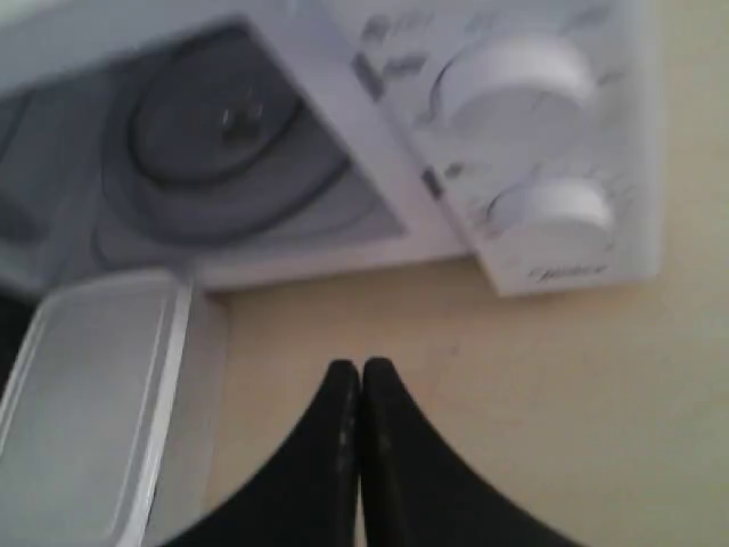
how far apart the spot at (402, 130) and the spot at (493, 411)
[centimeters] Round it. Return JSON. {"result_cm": 18}
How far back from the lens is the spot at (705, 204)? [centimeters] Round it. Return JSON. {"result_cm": 32}
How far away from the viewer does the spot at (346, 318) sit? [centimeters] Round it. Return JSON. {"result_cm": 38}
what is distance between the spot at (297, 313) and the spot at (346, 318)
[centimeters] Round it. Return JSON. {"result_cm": 4}
